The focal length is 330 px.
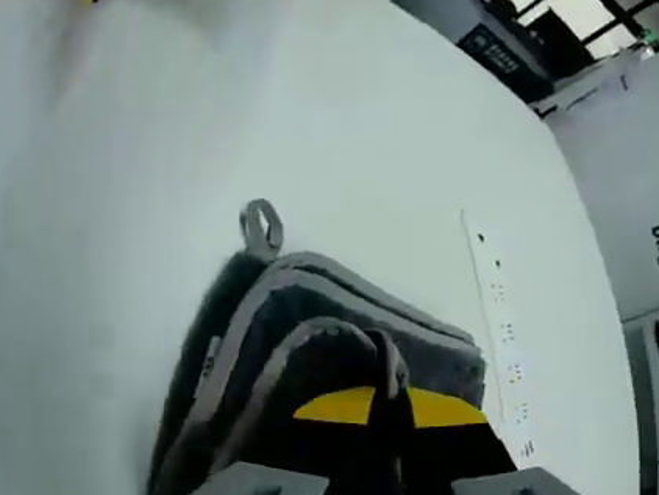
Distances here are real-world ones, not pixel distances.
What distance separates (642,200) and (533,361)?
2.32m

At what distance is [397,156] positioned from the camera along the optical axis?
11.65 inches

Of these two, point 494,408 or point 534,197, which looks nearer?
point 494,408

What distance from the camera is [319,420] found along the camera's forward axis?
0.09 metres

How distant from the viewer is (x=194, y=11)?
9.16 inches

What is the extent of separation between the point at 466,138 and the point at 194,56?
345 mm

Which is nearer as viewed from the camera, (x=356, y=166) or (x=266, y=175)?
(x=266, y=175)

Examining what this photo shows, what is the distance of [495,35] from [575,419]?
7.099 feet

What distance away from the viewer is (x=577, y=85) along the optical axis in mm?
1588

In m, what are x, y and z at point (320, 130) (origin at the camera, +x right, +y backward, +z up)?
(-0.009, -0.256, 0.094)

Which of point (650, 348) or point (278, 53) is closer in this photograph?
point (278, 53)

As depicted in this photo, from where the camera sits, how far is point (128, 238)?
0.503 feet

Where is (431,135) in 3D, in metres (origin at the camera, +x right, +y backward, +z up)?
(0.114, -0.348, 0.129)

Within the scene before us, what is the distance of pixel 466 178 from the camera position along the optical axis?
35.1cm

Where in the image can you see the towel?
(286, 333)

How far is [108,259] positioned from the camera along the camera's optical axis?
144 mm

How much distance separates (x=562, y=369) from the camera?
322 millimetres

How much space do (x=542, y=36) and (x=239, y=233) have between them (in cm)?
382.2
